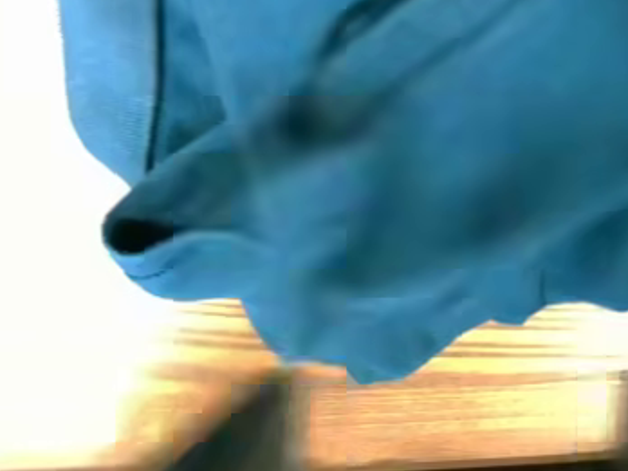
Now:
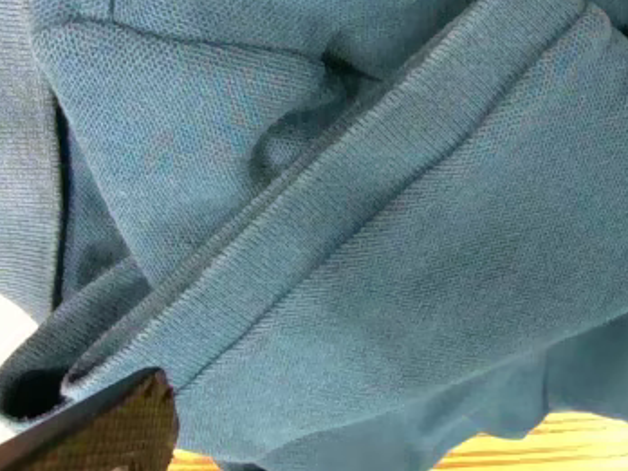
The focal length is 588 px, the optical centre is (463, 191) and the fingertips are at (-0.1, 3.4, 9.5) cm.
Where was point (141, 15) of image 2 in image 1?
out of view
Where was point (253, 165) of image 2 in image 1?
[327, 40]
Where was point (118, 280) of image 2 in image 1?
[205, 148]
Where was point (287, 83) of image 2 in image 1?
out of view
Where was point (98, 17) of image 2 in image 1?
out of view
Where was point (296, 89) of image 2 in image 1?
out of view
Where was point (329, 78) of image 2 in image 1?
out of view
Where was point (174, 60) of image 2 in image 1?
out of view
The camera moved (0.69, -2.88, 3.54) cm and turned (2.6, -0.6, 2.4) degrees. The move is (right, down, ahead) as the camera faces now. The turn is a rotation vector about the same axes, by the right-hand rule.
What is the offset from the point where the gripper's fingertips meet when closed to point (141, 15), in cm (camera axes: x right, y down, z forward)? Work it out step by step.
Same point in image 1: out of view, so can't triangulate
Depth by eye ≈ 13.1 cm
Right of the camera = (x - centre x) * depth / focal length = (141 - 463) * 13.1 / 588 = -7.2 cm
Down from the camera = (y - centre y) * depth / focal length = (15 - 191) * 13.1 / 588 = -3.9 cm
From the fingertips = (right, down, depth) - fingertips = (-7.2, -3.9, 13.1) - (-0.1, 3.4, 9.5) = (-7.1, -7.3, 3.6) cm
Is that point where the fingertips would close? no
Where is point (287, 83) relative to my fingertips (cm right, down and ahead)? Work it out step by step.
Same point in image 1: out of view, so can't triangulate
Depth by eye ≈ 14.7 cm
Right of the camera = (x - centre x) * depth / focal length = (287 - 463) * 14.7 / 588 = -4.4 cm
Down from the camera = (y - centre y) * depth / focal length = (83 - 191) * 14.7 / 588 = -2.7 cm
From the fingertips = (right, down, depth) - fingertips = (-4.4, -2.7, 14.7) - (-0.1, 3.4, 9.5) = (-4.3, -6.1, 5.2) cm
Is that point where the fingertips would close? no
